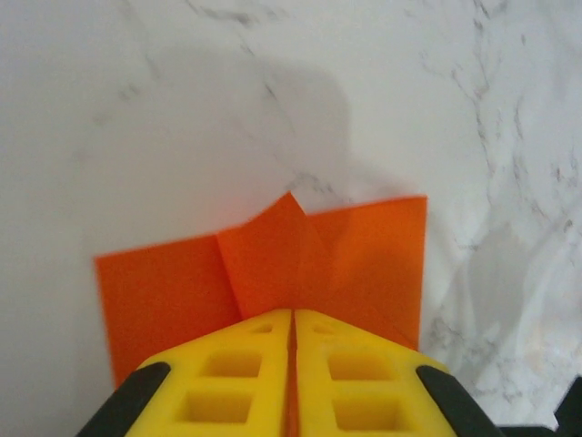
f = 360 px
Q1. Give me the depth of the spot at pixel (521,310).
A1. about 7.6 inches

Q2. The spot at pixel (76,270) and the spot at pixel (445,16): distance?
A2. about 5.2 inches

Q3. Do you think the spot at pixel (529,372) or the spot at pixel (76,270) is closer to the camera?
A3. the spot at pixel (76,270)

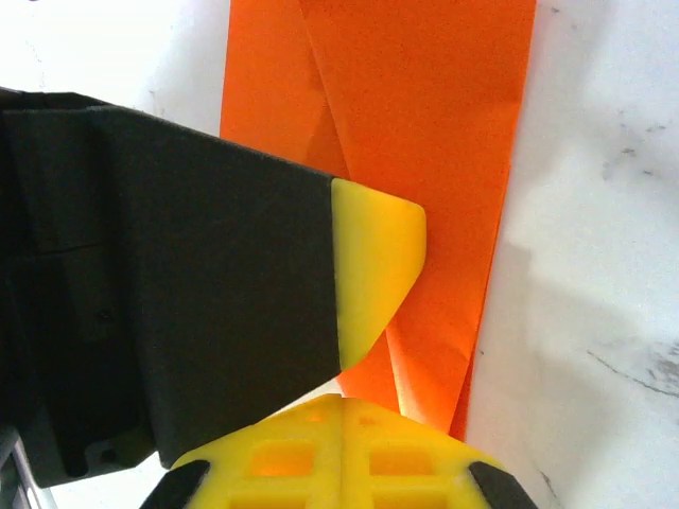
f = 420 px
Q4. Give me the depth of the spot at pixel (37,256).
A4. about 2.4 inches

Q5. The spot at pixel (215,388) and the spot at pixel (619,160): distance?
A5. about 3.4 inches

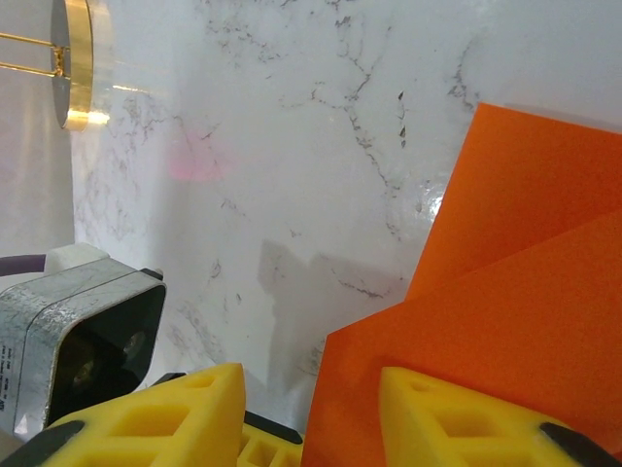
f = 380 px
Q6. Give me the depth of the spot at pixel (600,197).
A6. about 2.6 inches

Q7. The spot at pixel (259,171) and the spot at pixel (17,404): distance?
A7. about 4.4 inches

